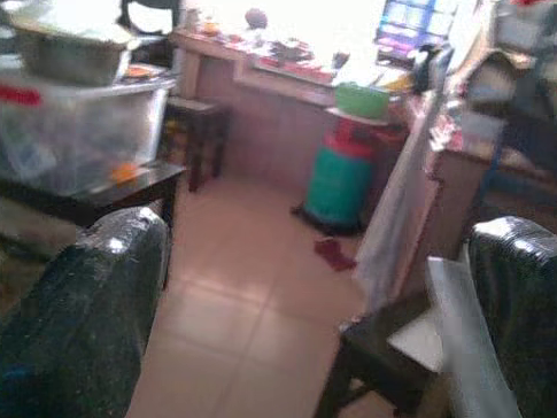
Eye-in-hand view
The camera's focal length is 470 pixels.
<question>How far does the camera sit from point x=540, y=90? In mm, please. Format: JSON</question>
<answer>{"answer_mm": 1060}</answer>
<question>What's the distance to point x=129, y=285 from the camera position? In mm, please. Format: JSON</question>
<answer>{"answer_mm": 79}</answer>
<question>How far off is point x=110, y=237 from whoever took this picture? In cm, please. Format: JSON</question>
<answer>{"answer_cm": 8.2}</answer>
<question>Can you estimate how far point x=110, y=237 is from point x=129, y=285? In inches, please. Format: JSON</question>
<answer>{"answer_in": 0.4}</answer>
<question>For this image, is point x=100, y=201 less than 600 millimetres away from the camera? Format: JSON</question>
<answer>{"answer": false}</answer>
